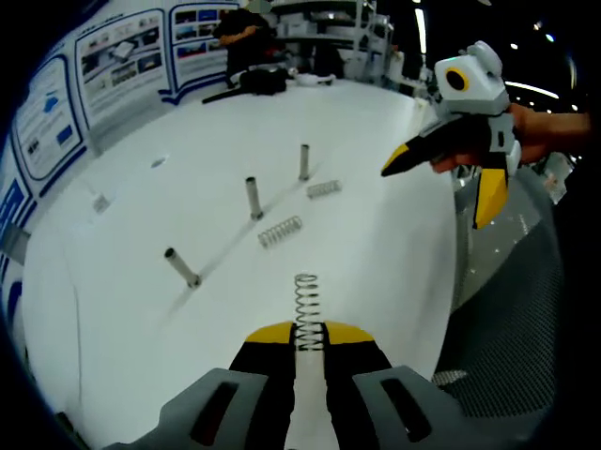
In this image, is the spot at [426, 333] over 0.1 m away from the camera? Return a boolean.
True
